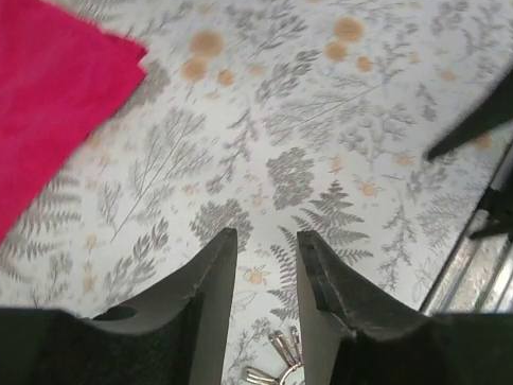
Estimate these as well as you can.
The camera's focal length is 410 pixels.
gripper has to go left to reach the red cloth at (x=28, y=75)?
yes

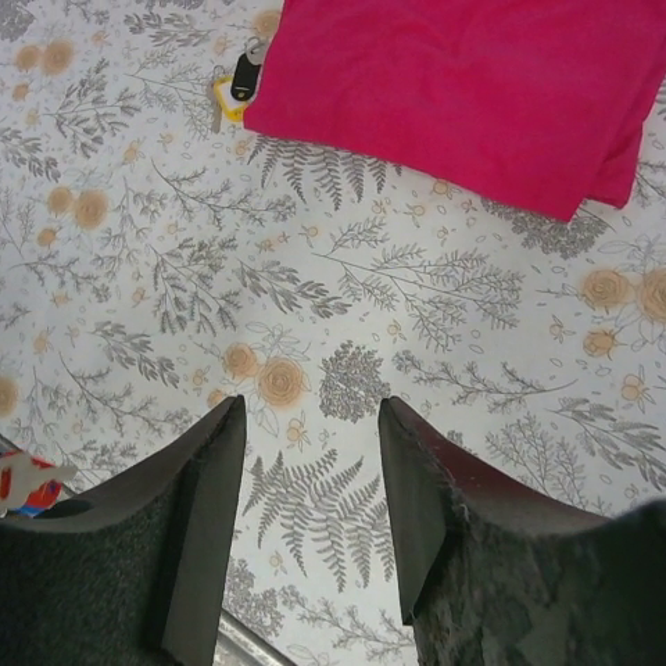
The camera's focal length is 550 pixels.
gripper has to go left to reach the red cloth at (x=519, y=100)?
no

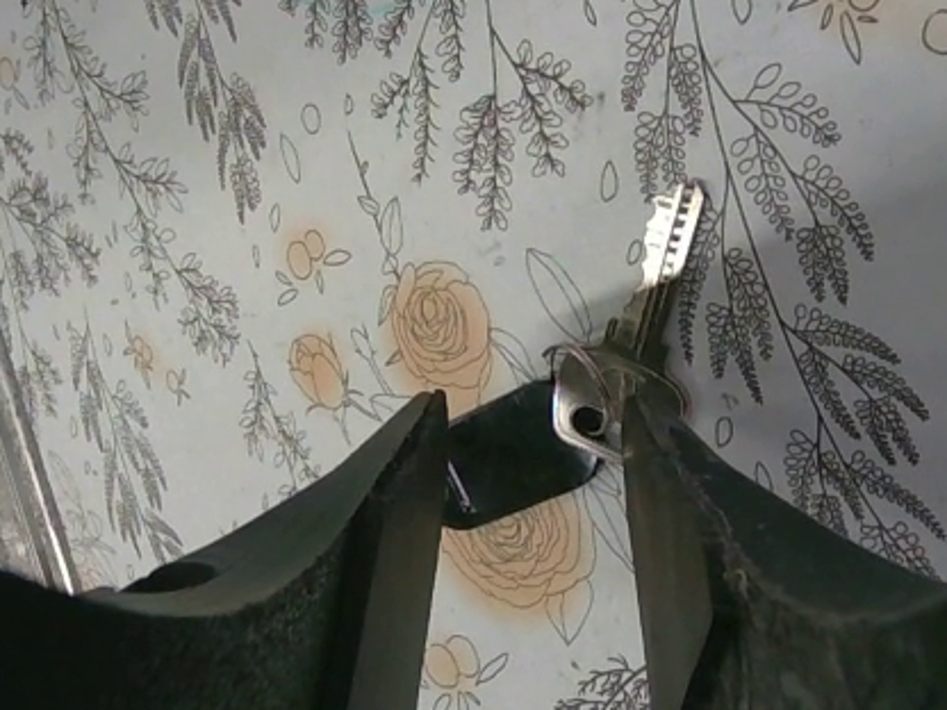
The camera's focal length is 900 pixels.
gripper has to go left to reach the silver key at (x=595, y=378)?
no

